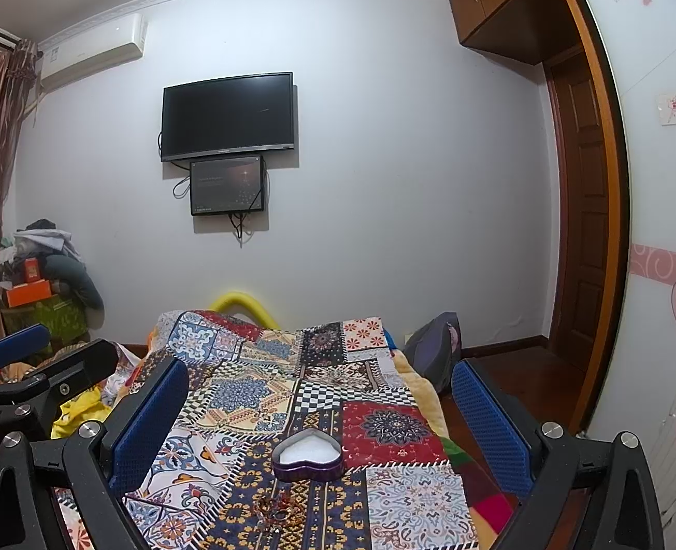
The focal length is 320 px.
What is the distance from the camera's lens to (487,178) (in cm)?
174.2

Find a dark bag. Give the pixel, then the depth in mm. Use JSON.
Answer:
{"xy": [434, 345], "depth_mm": 1609}

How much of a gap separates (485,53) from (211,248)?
215.3 centimetres

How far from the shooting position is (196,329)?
0.884 m

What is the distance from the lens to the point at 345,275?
1.745 meters

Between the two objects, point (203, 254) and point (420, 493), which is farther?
point (203, 254)

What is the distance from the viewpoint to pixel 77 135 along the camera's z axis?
4.553 feet

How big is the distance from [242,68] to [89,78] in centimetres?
111.3

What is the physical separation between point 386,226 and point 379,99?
0.728 m

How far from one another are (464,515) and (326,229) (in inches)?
59.79

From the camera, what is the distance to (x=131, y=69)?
136.4cm

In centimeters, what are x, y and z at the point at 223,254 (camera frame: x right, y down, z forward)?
(-62.0, -10.9, 165.1)

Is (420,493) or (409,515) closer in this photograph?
(409,515)

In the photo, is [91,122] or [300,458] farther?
[91,122]

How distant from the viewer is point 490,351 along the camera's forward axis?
1976 mm

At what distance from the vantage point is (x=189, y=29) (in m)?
1.366

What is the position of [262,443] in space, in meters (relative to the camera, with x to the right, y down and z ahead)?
(-0.118, 0.275, 0.460)

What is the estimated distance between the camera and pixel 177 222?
5.210 ft
